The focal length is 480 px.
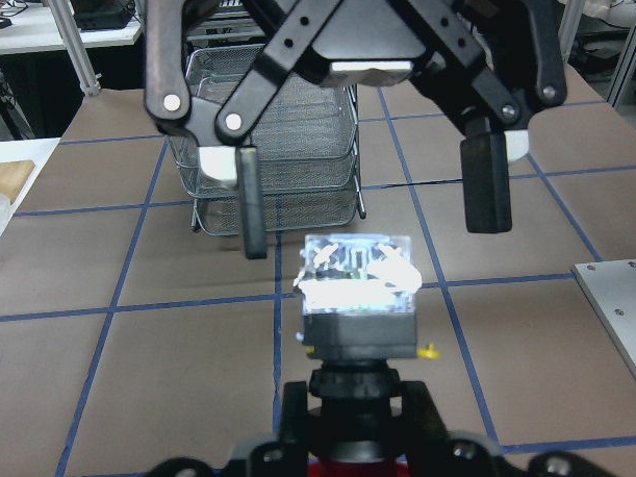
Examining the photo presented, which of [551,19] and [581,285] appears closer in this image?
[551,19]

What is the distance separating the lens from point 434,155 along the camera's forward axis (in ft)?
3.074

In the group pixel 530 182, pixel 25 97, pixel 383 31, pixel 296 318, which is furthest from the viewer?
pixel 25 97

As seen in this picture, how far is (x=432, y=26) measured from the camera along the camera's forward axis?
160mm

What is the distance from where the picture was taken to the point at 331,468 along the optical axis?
0.135m

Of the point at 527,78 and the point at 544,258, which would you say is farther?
the point at 544,258

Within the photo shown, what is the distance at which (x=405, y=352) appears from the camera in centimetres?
14.1

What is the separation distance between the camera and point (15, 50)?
164.0 centimetres

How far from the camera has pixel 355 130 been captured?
67.7cm

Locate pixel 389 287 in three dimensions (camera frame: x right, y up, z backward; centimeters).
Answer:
(2.1, -1.5, -14.4)

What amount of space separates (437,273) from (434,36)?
581mm

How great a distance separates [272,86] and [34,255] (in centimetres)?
77.9

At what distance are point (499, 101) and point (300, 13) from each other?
81 mm

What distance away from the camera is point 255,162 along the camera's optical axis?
15.4cm

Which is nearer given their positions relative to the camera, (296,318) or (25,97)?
(296,318)

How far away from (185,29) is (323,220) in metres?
0.659

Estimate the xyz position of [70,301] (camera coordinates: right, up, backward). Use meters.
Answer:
(-0.365, -0.093, -0.710)

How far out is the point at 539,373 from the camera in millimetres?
589

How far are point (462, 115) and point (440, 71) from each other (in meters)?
0.023

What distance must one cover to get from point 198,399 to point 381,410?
0.495m

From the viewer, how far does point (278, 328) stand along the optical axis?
0.656 meters

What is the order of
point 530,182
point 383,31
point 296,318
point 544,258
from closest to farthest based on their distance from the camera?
point 383,31 < point 296,318 < point 544,258 < point 530,182

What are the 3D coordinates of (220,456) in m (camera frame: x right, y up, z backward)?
(-0.108, -0.241, -0.534)
